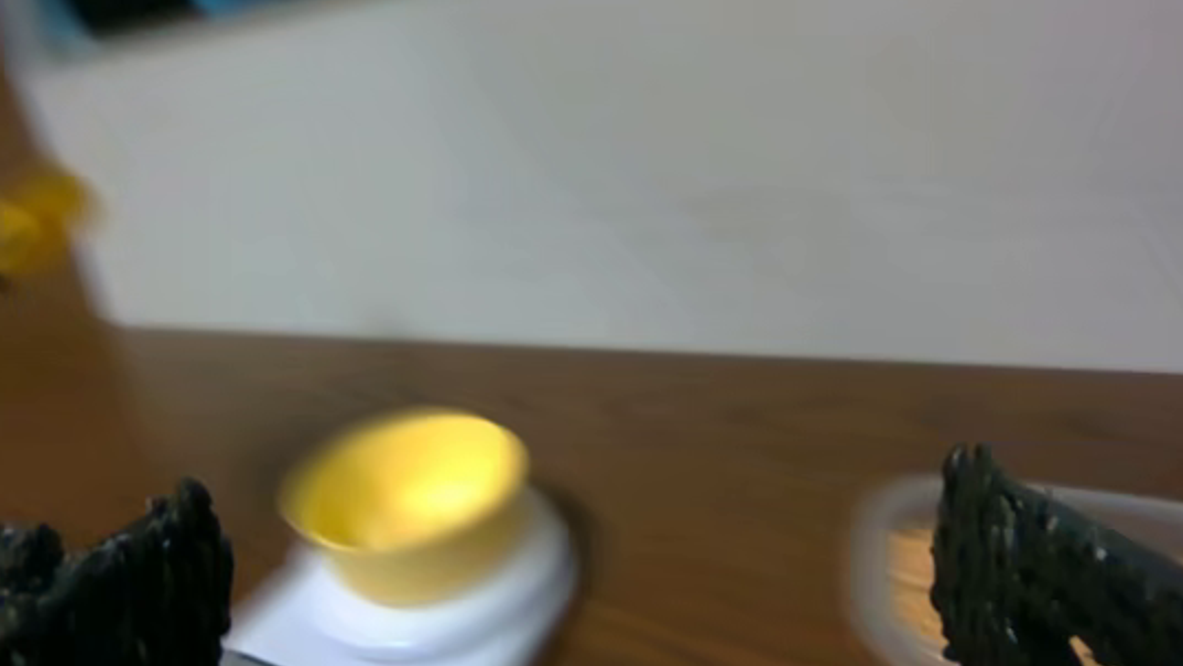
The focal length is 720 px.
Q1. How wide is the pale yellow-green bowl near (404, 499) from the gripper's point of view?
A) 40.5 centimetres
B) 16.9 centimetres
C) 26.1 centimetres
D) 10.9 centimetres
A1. D

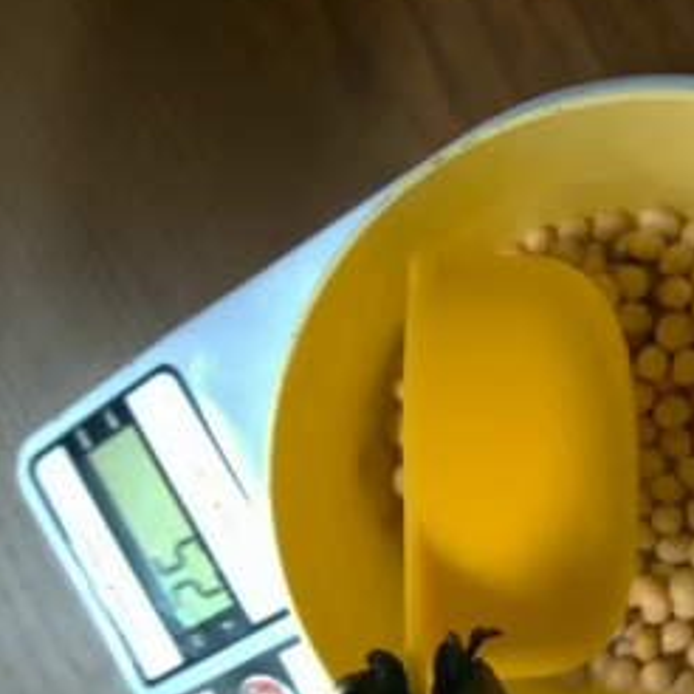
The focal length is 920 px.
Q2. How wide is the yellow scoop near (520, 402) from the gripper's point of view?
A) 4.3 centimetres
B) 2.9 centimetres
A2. B

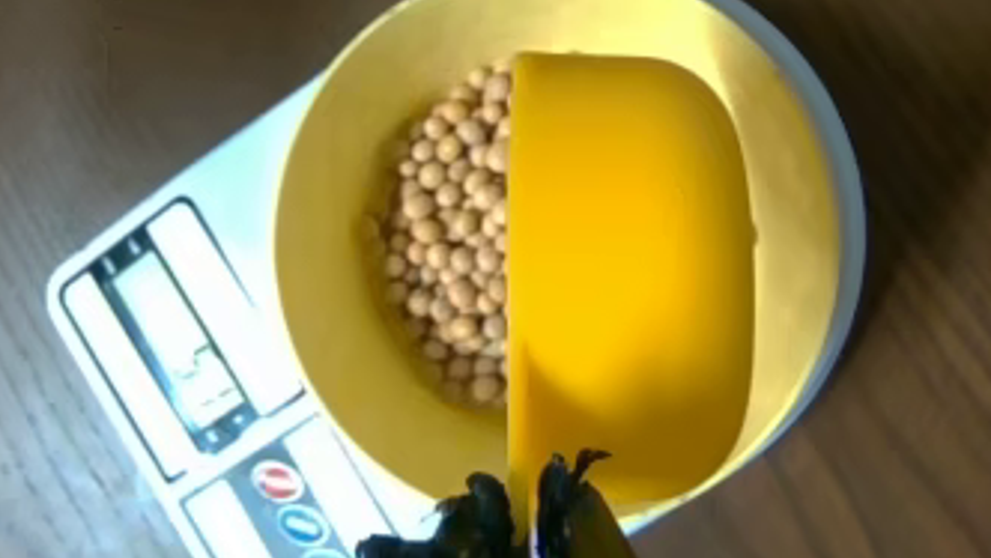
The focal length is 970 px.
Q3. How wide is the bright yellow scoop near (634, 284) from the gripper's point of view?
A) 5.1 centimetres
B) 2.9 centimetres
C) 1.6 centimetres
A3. B

